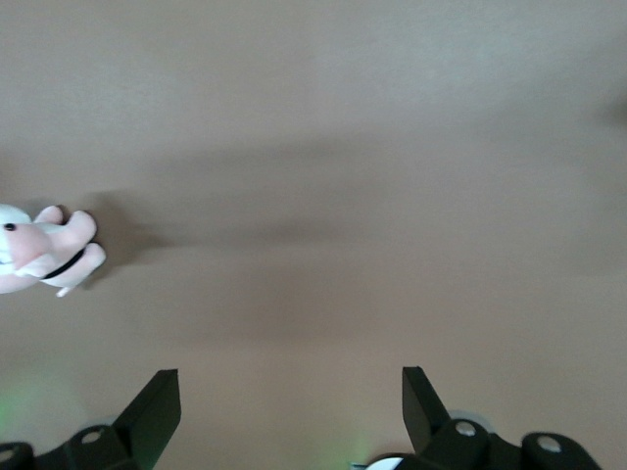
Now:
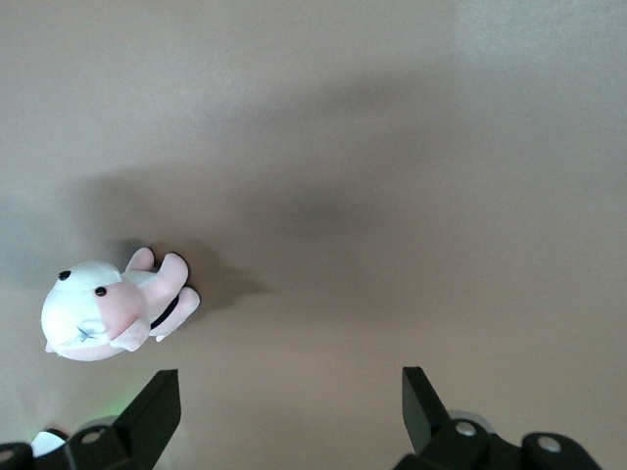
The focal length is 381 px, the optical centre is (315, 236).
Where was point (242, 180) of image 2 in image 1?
[150, 144]
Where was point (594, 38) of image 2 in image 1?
[391, 54]
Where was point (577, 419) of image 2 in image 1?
[407, 338]
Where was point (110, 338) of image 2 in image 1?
[15, 268]
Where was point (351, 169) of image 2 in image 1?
[238, 137]
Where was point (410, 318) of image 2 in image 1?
[285, 262]
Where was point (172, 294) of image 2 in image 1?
[79, 244]
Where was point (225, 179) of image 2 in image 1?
[135, 143]
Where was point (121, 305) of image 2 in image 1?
[30, 241]
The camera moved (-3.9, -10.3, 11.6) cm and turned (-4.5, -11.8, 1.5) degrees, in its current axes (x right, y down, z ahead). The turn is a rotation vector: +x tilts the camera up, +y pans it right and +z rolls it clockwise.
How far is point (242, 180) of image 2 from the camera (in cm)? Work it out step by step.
In image 1: (150, 144)
Lens distortion: small
With the camera's turn undone = (150, 144) rotated by (4.5, 11.8, -1.5) degrees = (232, 122)
Shift in y = 122 - 180 = -58 px
Pixels from centre = 122 - 236 = -114 px
Depth = (focal length · move down - pixels from centre · move ahead) / shift = (381 · (-10.3) - (-114) · 11.6) / (-58) = (-3924.3 - (-1322.4)) / (-58) = -2601.9 / (-58) = 44.9 cm
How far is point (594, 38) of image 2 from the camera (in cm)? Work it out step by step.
In image 1: (391, 54)
Lens distortion: small
With the camera's turn undone = (391, 54) rotated by (4.5, 11.8, -1.5) degrees = (477, -1)
Shift in x = 477 - 594 = -117 px
Pixels from centre = 477 - 315 = 162 px
Depth = (focal length · move right - pixels from centre · move ahead) / shift = (381 · (-3.9) - 162 · 11.6) / (-117) = (-1485.9 - 1879.2) / (-117) = -3365.1 / (-117) = 28.8 cm
